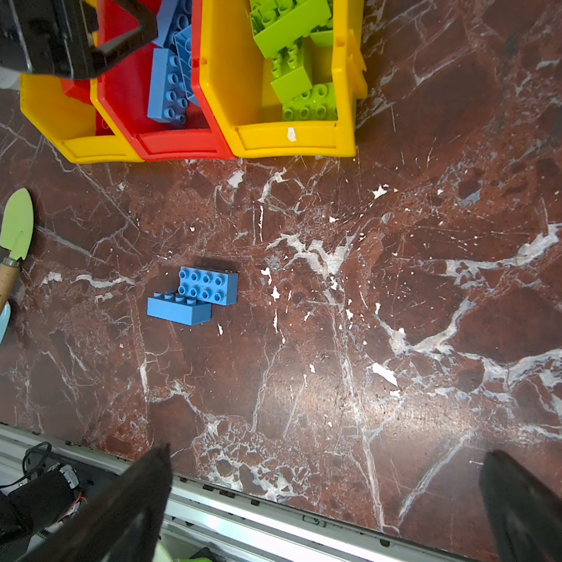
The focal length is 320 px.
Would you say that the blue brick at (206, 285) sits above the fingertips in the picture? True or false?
true

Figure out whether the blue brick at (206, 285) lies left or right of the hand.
left

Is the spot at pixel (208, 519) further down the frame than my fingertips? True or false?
true

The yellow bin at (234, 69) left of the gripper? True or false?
true

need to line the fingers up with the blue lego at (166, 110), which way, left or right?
left

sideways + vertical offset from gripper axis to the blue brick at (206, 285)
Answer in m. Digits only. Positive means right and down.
[-0.12, 0.07]

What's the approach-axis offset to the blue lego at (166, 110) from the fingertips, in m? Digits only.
0.31

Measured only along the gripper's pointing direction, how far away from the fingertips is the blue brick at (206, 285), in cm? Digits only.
24

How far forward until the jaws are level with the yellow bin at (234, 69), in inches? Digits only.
11

